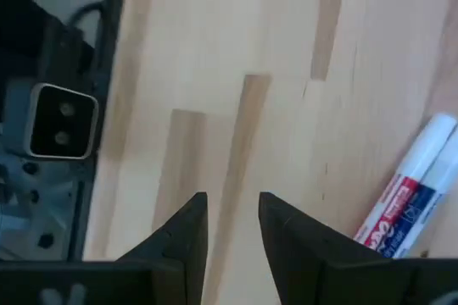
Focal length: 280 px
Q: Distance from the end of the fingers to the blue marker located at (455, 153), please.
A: 95 mm
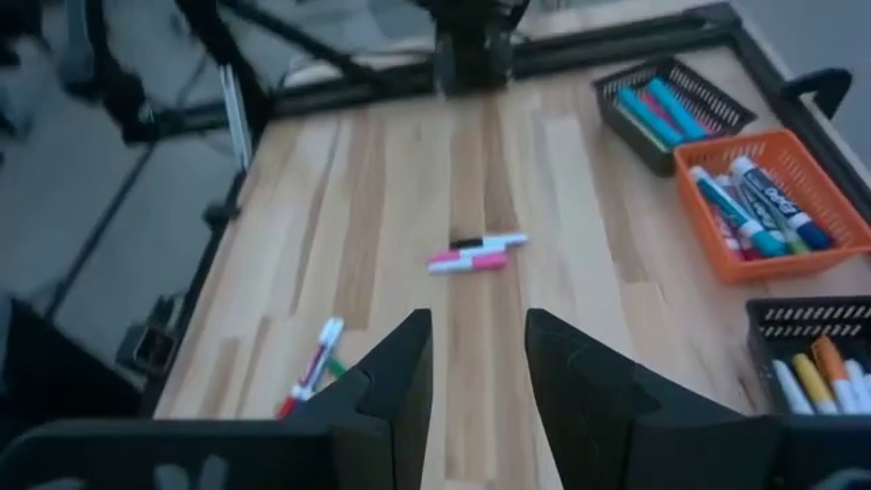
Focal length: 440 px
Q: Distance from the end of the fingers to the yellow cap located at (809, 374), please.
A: 382 mm
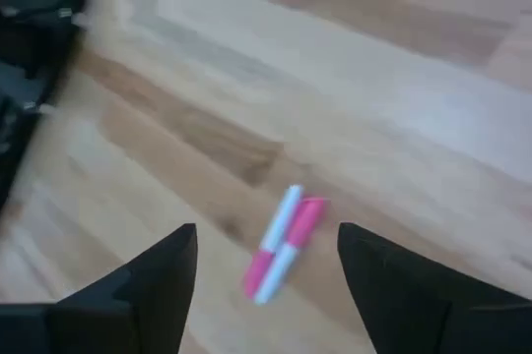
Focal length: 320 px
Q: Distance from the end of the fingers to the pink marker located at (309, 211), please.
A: 113 mm
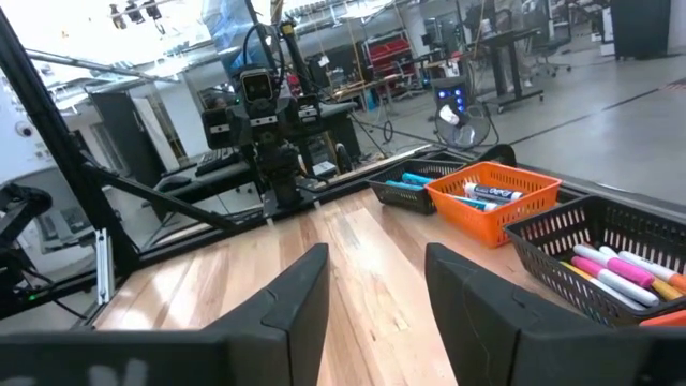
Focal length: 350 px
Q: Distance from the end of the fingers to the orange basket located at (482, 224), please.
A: 346 mm
